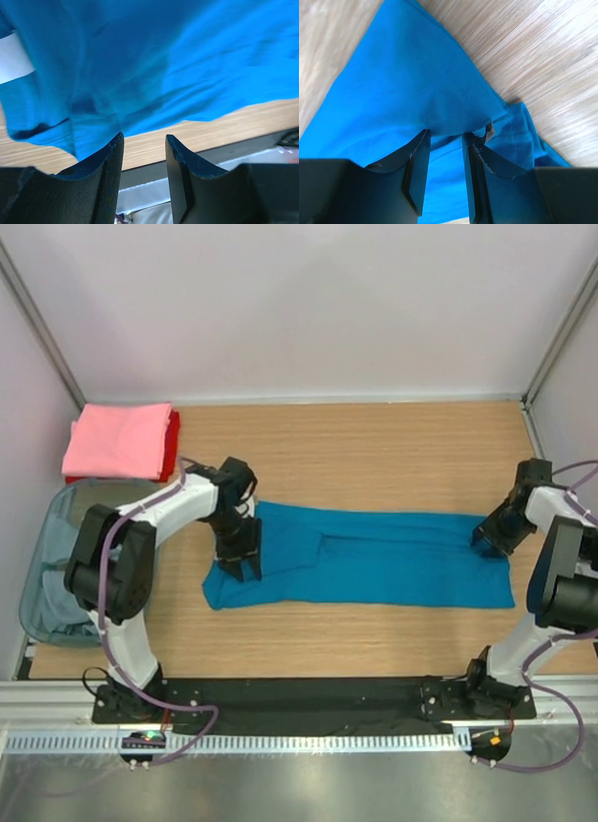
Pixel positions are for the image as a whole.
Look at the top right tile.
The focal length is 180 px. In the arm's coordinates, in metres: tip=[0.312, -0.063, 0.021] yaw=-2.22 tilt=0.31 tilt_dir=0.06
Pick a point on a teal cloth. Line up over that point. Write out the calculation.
Teal cloth: pixel (406, 79)
Where the gripper would land: (447, 128)
Offset right in the image ≈ -0.032 m
Offset up in the image ≈ 0.041 m
Image right, in the arm's axes = (cos(yaw), sin(yaw)) = (cos(-2.22), sin(-2.22)) = (-0.605, -0.797)
Image up, in the arm's axes = (-sin(yaw), cos(yaw)) = (0.797, -0.605)
Move = offset right * image right + offset up * image up = -0.032 * (-0.605, -0.797) + 0.041 * (0.797, -0.605) = (0.052, 0.001) m
New position = tip + move = (0.312, -0.063) + (0.052, 0.001) = (0.364, -0.062) m
Length of the move = sqrt(0.052^2 + 0.001^2) = 0.052 m
Lined up already (within 0.02 m)? 0.052 >= 0.02, so no
